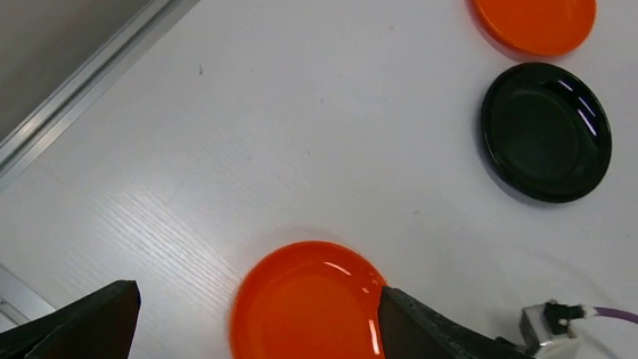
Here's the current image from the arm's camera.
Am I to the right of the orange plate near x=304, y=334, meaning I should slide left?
No
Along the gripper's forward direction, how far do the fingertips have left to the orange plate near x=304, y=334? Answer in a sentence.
For the fingertips to be even with the orange plate near x=304, y=334, the arm must advance 10.3 cm.
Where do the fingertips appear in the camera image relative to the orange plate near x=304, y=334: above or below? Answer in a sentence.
In the camera image, the fingertips are above the orange plate near x=304, y=334.
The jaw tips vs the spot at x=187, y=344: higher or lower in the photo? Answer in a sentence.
In the photo, the jaw tips appear higher than the spot at x=187, y=344.
